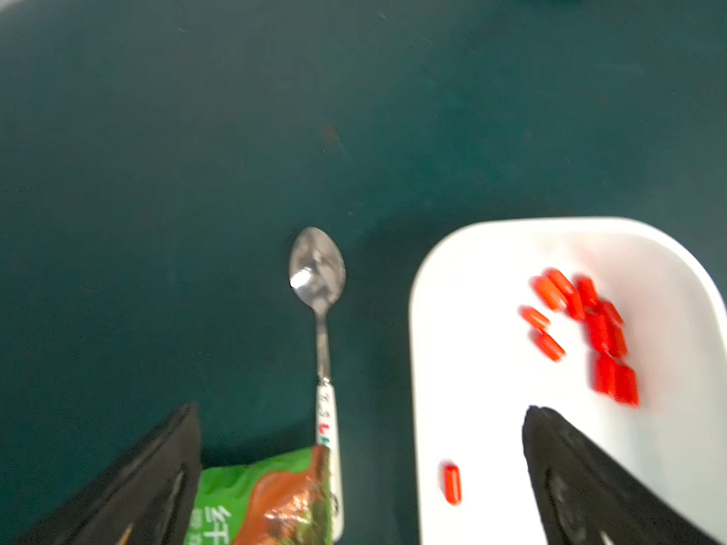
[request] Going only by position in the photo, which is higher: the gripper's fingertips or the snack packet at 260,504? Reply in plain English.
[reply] In the photo, the gripper's fingertips appear higher than the snack packet at 260,504.
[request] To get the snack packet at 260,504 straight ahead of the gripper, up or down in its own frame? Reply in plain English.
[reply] In the gripper's own frame, the vertical direction toward the snack packet at 260,504 is down.
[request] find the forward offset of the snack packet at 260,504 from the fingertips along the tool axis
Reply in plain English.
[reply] Ignoring sideways offset, the snack packet at 260,504 is ahead of the fingertips along the gripper's axis by 0.038 metres.
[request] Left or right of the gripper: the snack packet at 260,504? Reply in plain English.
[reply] To line up with the snack packet at 260,504, the gripper must shift left.
